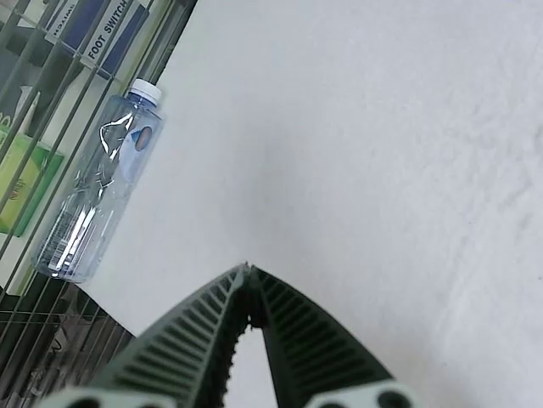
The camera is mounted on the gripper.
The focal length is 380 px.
Is it the surface at <316, 57> or the surface at <40, 106> that's farther from the camera? Return JSON.
Answer:
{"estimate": "surface at <40, 106>"}
In this picture, how far from the camera is the surface at <140, 50> (mm)? A rough figure will do. Return JSON.
Answer:
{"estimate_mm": 506}
Distance, the surface at <316, 57> to the surface at <40, 106> (mm)? A rough figure will do. Return JSON.
Answer:
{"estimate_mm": 331}
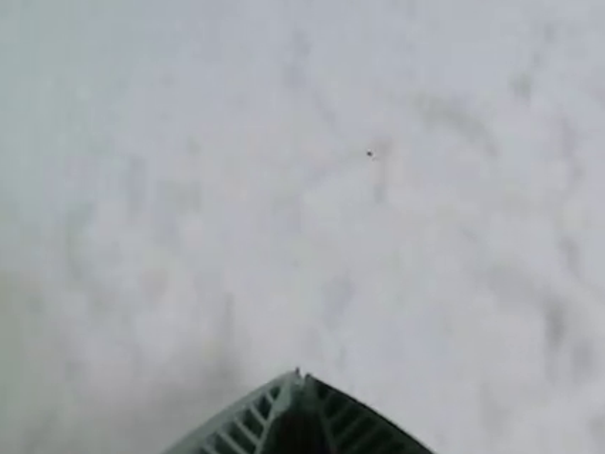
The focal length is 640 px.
Is it the surface at <6, 185> or the surface at <540, 348> that's farther from the camera? Return JSON.
Answer:
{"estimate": "surface at <6, 185>"}
In this picture, how far from the camera is the surface at <369, 46> (mm)? A rough figure will do. Return JSON.
Answer:
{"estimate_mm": 193}
Distance, the surface at <369, 46> to the surface at <540, 348> (mm)? A rough figure will do. Return JSON.
Answer:
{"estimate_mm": 101}
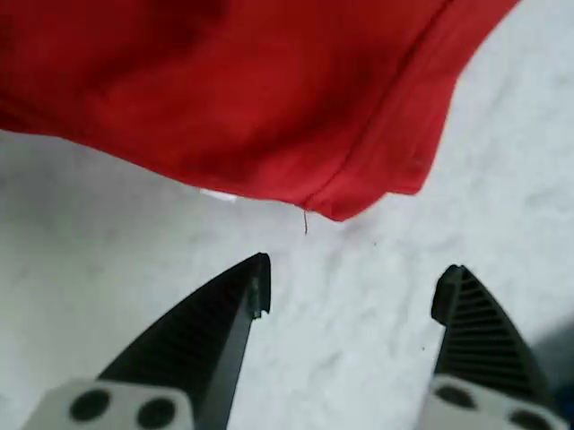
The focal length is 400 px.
Is it the surface at <303, 109> or the surface at <131, 378> that's farther from the camera? Return JSON.
Answer:
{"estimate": "surface at <303, 109>"}
In this picture, how far from the camera is the surface at <301, 19> (mm)? A rough figure will do. Return JSON.
Answer:
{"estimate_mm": 136}
Distance, the surface at <215, 93> to the surface at <204, 36> (mm)? A rough figure will do. Return JSON.
Answer:
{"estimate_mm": 19}
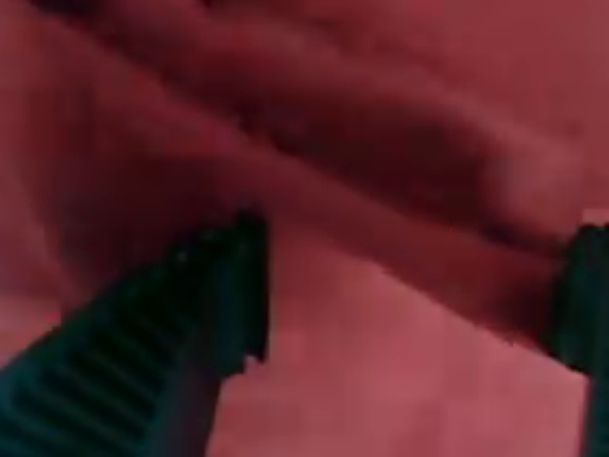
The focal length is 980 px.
In this picture, how far from the camera is the surface at <249, 355> (mm)? A rough figure will do. Return JSON.
Answer:
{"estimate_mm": 134}
Distance, the surface at <199, 249> to the surface at <175, 434> (mm)? A rough figure will do. Return JSON.
Answer:
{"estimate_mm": 28}
